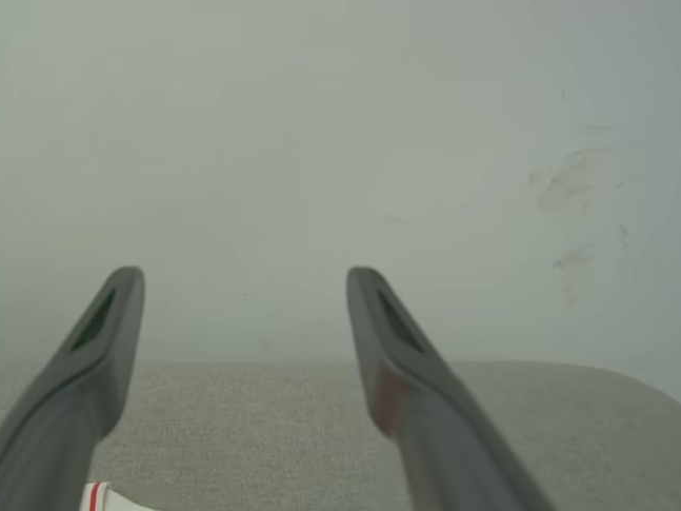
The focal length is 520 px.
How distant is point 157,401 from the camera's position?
370mm

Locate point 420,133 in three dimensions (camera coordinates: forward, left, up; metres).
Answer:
(0.560, -0.081, 0.128)

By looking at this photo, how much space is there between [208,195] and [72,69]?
0.194 meters

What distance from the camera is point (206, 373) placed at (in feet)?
1.379

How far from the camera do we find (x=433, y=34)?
0.527 metres

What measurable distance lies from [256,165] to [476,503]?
0.509m

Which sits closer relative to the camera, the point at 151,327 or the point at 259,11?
the point at 259,11

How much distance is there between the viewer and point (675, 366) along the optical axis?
705 millimetres

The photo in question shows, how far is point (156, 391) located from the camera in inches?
15.16

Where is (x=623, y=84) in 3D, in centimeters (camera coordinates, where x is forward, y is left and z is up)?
(56.9, -28.0, 17.2)

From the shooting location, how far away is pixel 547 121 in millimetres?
573

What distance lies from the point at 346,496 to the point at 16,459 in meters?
0.271

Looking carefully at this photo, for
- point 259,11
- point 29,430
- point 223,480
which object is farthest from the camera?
point 259,11

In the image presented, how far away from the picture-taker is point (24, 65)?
47.9 cm

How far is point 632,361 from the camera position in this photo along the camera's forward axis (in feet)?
2.282

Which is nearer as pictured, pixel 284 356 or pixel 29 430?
pixel 29 430

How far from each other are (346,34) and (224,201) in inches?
8.34
